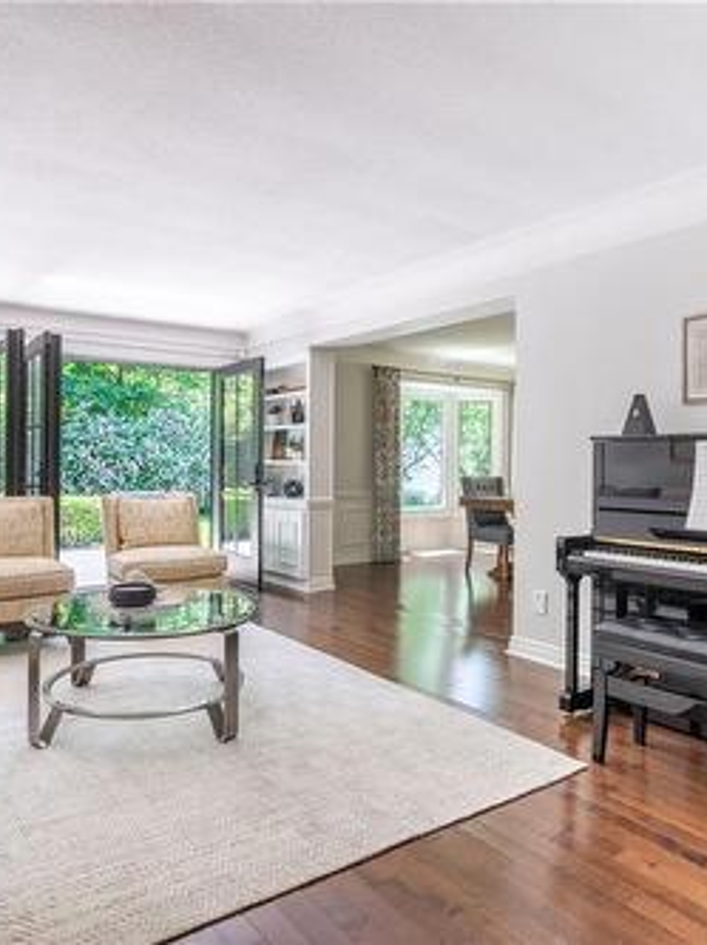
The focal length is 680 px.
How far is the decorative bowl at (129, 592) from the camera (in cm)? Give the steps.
Endpoints: (107, 596), (157, 592)
Physical size ≈ 22.1 cm
Apparent size = sqrt((157 - 107)^2 + (596 - 592)^2) = 50 px
Depth = focal length * physical size / apparent size = 680 * 22.1 / 50 = 300.6 cm
